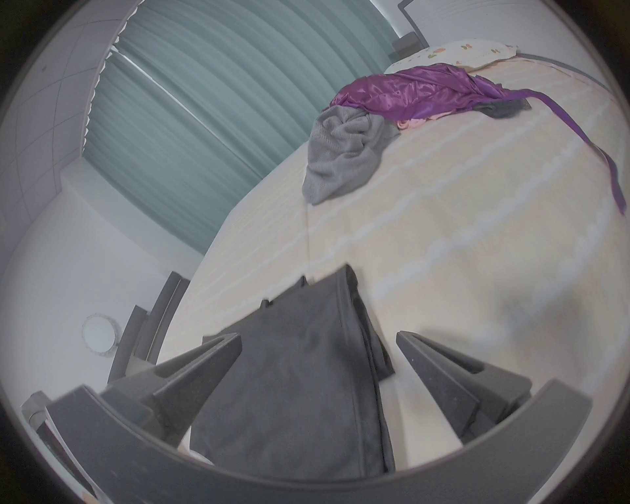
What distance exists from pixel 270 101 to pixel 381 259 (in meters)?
1.552

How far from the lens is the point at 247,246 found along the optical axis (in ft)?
1.533

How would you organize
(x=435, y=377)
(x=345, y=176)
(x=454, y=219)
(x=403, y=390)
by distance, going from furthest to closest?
(x=345, y=176)
(x=454, y=219)
(x=403, y=390)
(x=435, y=377)

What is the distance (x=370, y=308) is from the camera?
0.468 feet

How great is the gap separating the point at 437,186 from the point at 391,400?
21.1 cm

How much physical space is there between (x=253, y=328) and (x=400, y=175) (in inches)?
11.31

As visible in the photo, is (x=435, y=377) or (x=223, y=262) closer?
(x=435, y=377)

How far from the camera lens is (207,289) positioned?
0.522 m

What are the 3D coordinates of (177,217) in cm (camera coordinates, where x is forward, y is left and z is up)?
(184.2, 180.1, 45.8)

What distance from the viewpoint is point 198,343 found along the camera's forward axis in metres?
0.341

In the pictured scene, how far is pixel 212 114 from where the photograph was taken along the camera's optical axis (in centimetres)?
106.6

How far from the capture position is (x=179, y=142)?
1195mm

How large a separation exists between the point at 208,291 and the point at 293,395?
502mm

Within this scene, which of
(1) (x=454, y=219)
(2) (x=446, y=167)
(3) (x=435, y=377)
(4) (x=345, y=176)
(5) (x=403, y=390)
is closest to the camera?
(3) (x=435, y=377)

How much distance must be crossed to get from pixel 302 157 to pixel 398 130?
0.534 meters

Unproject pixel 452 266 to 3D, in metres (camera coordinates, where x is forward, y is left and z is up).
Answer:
(0.112, -0.110, -0.011)

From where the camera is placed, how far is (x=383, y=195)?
0.213 meters

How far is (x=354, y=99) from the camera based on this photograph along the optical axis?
253 millimetres

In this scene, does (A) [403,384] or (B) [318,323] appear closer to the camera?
(A) [403,384]

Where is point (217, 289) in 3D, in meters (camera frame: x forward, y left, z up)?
(0.446, 0.281, -0.106)

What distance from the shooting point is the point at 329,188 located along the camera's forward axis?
268 mm

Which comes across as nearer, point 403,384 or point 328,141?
point 403,384

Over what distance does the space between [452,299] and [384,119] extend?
0.342 meters
